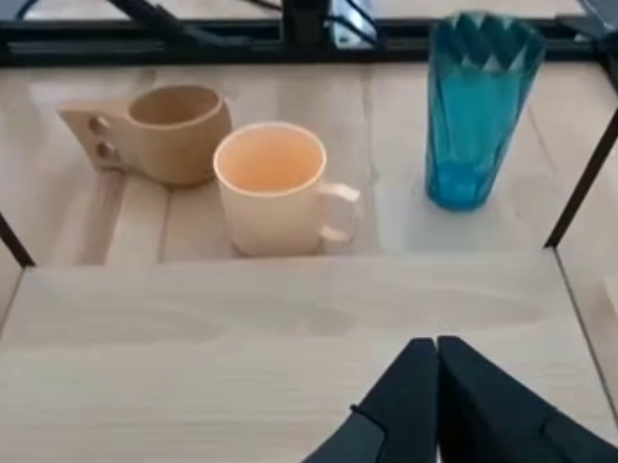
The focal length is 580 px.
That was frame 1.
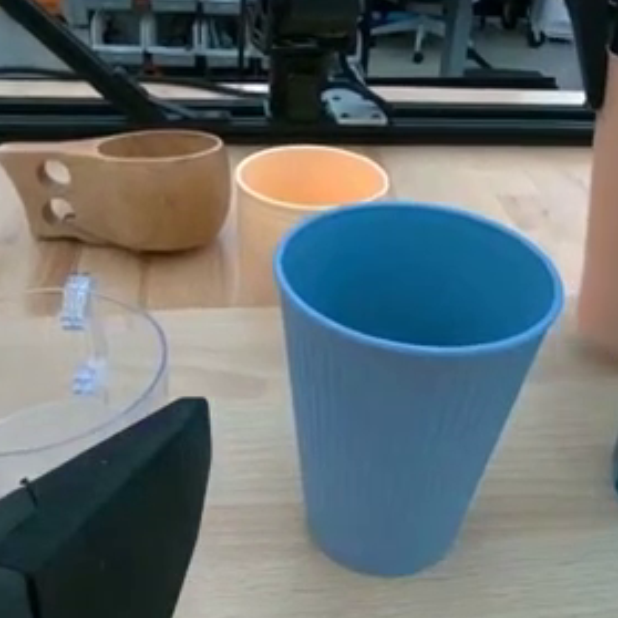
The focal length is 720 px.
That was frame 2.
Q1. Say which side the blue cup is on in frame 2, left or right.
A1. Right

